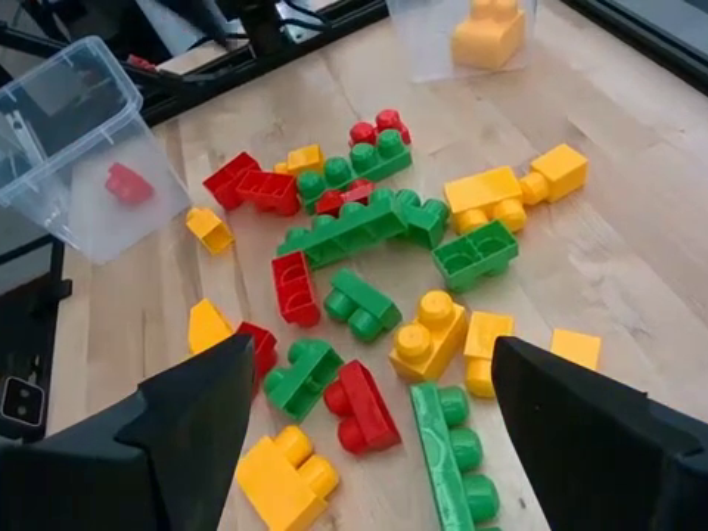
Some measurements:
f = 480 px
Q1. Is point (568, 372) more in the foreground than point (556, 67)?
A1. yes

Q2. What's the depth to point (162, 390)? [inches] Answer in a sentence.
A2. The depth is 2.8 inches.

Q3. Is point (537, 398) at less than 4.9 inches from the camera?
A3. yes

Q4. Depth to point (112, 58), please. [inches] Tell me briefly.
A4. 21.8 inches.

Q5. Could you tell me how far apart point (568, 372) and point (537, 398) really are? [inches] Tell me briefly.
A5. Close to 0.3 inches.

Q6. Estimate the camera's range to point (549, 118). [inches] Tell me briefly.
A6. Roughly 20.0 inches from the viewpoint.

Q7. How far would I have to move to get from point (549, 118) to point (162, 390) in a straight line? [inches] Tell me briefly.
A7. 20.7 inches or so.

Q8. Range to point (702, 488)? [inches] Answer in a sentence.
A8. It's roughly 2.2 inches from the lens.

